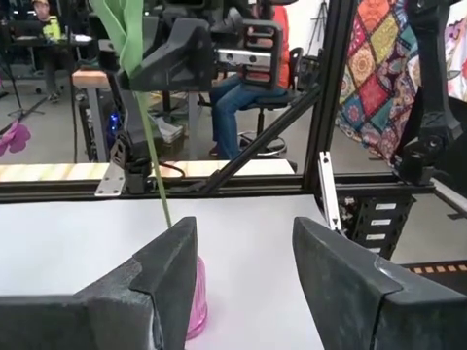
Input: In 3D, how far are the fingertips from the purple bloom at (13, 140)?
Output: About 26.5 centimeters.
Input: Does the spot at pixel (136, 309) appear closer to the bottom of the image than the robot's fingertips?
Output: Yes.
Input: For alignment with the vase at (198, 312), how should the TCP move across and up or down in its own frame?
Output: Left: 3.2 centimeters, down: 22.8 centimeters.
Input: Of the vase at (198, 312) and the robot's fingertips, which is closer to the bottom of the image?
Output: The vase at (198, 312).
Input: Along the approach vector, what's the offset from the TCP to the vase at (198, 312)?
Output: About 20.6 centimeters.
